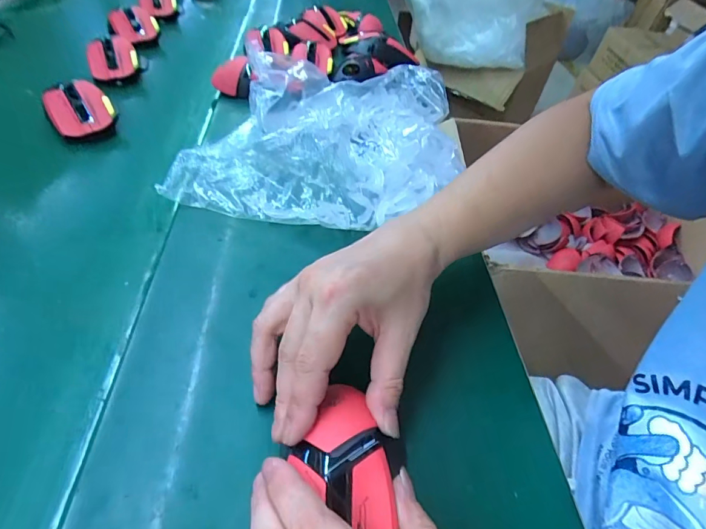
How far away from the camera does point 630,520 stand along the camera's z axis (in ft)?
0.894

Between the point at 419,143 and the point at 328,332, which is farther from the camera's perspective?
the point at 419,143

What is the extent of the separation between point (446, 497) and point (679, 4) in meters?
2.733

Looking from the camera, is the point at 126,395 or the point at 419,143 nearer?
the point at 126,395

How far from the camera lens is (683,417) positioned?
268 mm

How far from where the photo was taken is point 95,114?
0.481m

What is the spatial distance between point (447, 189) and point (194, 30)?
717 millimetres

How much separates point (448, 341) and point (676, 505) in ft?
0.525

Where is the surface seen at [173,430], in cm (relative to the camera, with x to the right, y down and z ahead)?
(-11.2, 10.3, 25.9)

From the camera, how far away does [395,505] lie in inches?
8.77

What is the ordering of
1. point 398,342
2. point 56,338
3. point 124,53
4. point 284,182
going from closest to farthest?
1. point 398,342
2. point 56,338
3. point 284,182
4. point 124,53

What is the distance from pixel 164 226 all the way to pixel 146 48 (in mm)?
458

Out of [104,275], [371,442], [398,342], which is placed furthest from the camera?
[104,275]

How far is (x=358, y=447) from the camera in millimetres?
233

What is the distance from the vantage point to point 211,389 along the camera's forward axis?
28.0cm

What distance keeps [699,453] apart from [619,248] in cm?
63.1

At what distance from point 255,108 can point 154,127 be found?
15.6cm

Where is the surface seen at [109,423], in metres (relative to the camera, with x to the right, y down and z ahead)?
(-0.150, 0.098, 0.256)

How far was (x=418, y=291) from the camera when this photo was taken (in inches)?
10.88

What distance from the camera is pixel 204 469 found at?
247 mm

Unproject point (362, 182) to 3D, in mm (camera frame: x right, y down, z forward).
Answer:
(10, -89, 452)

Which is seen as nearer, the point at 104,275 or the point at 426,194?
the point at 104,275

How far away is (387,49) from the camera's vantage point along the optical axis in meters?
0.624
